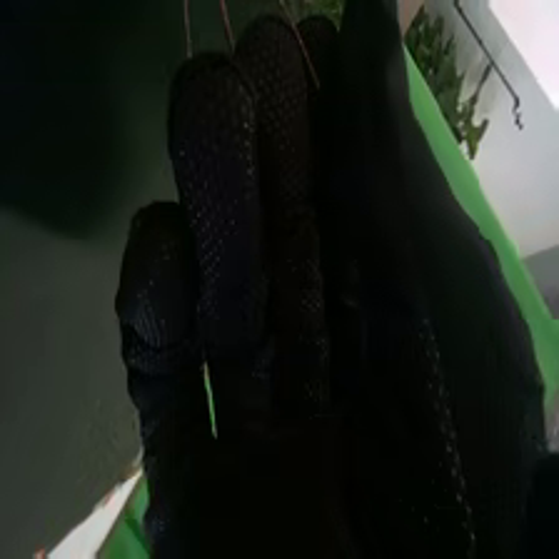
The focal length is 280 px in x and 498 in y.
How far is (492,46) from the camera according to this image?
2510 mm

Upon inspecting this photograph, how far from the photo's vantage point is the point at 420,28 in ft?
8.51

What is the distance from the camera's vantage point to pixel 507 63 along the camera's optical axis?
98.38 inches

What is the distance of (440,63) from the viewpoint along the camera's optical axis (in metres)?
2.57

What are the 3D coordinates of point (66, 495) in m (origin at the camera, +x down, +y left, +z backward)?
(0.094, 0.165, -0.213)

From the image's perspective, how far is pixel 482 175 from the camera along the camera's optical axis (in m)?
2.79

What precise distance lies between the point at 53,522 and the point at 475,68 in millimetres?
3280

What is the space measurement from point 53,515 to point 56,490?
24 millimetres

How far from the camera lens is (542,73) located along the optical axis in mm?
2459

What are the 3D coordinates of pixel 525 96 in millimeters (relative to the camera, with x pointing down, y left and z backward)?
(-915, -2177, -2505)

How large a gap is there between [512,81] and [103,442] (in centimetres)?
335.9

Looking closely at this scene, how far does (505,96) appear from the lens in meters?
2.56

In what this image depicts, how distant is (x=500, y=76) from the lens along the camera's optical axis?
8.308 feet

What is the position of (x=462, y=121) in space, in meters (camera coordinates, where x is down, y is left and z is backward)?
(-0.849, -1.742, -2.695)

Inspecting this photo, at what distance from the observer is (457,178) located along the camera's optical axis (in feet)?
4.29
